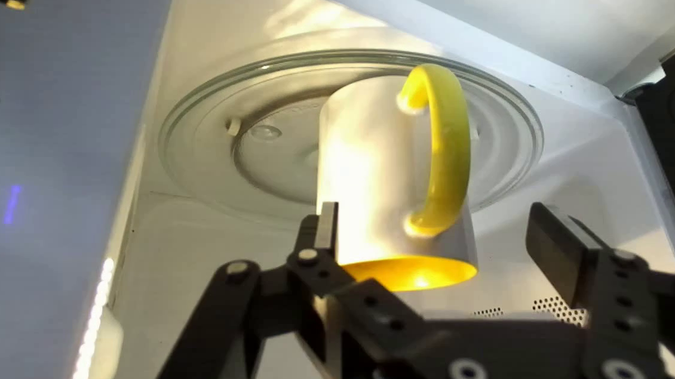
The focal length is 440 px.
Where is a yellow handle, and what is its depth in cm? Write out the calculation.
Location: (432, 89)
Edge pixels: (431, 64), (440, 232)
Size in the image = sqrt((440 - 431)^2 + (232 - 64)^2) = 168 px
Actual size ≈ 7.2 cm
Depth = focal length * actual size / size in the image = 440 * 7.2 / 168 = 18.9 cm
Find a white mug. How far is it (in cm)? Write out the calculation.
Location: (395, 136)
Edge pixels: (387, 76), (399, 290)
Size in the image = sqrt((399 - 387)^2 + (290 - 76)^2) = 214 px
Actual size ≈ 11.2 cm
Depth = focal length * actual size / size in the image = 440 * 11.2 / 214 = 23.0 cm
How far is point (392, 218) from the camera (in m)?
0.20
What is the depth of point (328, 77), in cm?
23.0
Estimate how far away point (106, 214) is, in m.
0.11
